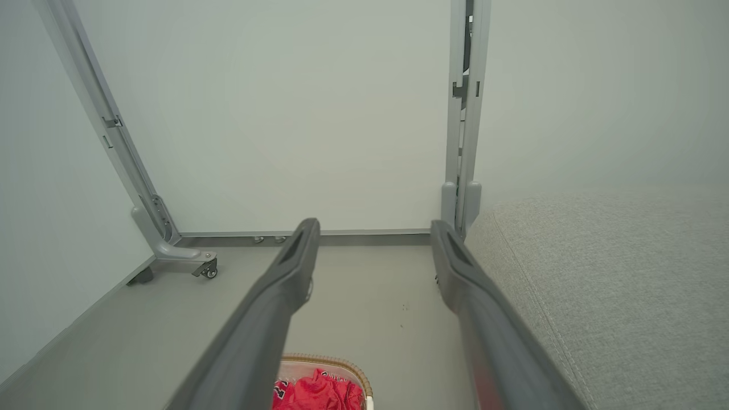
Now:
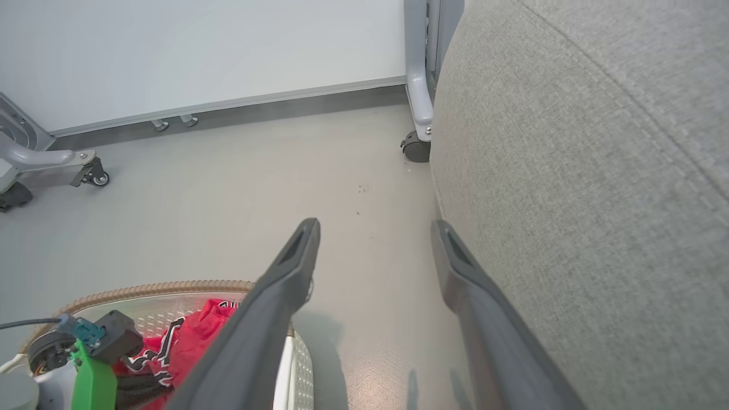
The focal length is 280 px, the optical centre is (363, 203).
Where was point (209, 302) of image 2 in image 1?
[317, 370]
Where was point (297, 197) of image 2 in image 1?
[355, 309]
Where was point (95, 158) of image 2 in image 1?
[215, 258]
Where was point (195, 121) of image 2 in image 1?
[282, 239]
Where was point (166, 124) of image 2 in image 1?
[262, 238]
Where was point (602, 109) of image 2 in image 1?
[519, 289]
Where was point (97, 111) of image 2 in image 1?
[222, 225]
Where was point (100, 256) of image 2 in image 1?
[204, 332]
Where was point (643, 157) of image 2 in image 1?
[528, 309]
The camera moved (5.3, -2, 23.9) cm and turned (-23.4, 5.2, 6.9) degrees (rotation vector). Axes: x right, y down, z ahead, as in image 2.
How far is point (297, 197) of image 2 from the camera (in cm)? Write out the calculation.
Match in image 1: (355, 309)
Lens distortion: small
Corrected for the turn = (355, 309) rotated by (23.4, -5.2, -6.9) degrees = (336, 192)
Disparity in x = 336 - 297 = 39 px
Pixels from centre = 336 - 363 = -27 px
Depth = (focal length × move right - pixels from centre × move ahead) / disparity = (280 × 5.3 - (-27) × 23.9) / 39 = (1484 - (-645.3)) / 39 = 2129.3 / 39 = 54.6 cm
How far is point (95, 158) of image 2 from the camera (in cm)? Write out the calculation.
Match in image 1: (215, 258)
Lens distortion: too large to triangulate
Depth ≈ 61.2 cm
